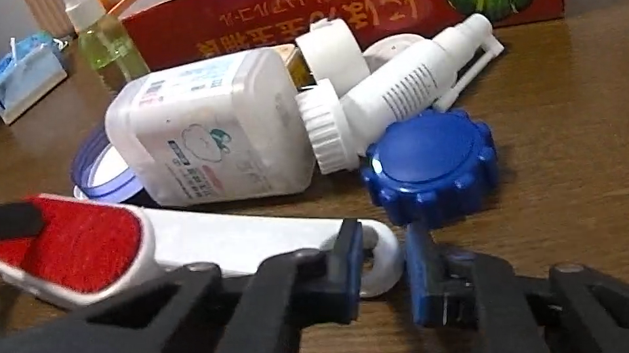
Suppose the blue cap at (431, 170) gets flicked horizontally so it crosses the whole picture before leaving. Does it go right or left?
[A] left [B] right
[A]
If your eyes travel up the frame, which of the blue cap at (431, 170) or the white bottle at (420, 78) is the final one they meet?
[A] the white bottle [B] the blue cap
[A]
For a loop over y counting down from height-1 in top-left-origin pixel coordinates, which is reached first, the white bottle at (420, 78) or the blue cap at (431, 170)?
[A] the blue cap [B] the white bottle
[A]
